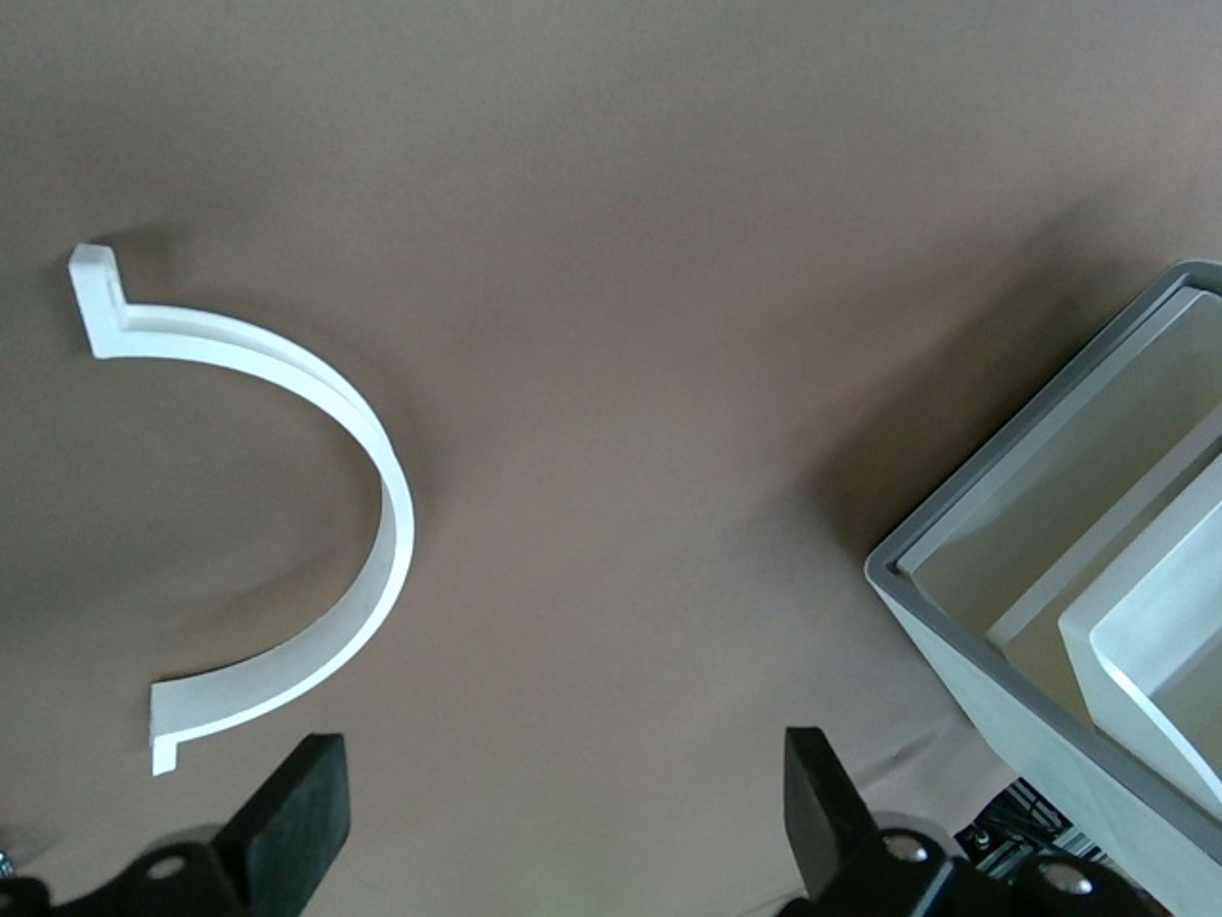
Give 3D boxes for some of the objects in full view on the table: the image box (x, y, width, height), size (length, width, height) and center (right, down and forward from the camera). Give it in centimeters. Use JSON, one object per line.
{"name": "white curved plastic part", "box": [69, 245, 345, 529], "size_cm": [19.1, 9.1, 2.2], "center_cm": [-11.9, 2.6, 25.9]}

